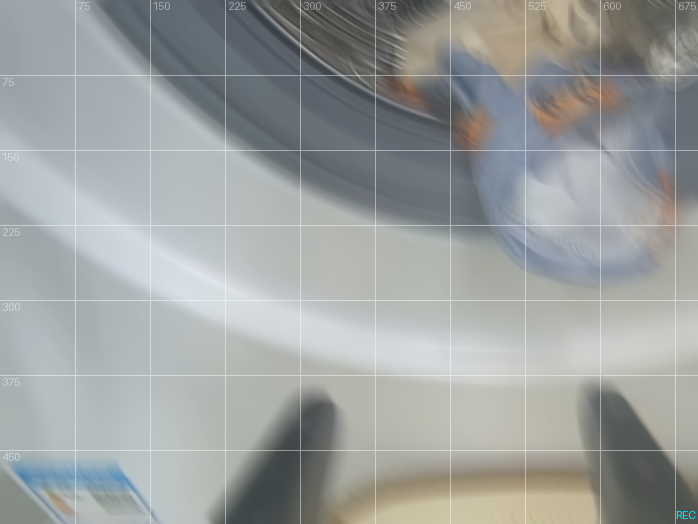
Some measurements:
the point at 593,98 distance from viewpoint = 26.3 cm.
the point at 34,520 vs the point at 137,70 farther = The point at 34,520.
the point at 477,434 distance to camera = 35.3 cm.
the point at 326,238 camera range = 29.7 cm.
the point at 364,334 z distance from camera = 32.3 cm.
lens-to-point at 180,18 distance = 24.1 cm.
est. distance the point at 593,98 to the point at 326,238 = 13.5 cm.
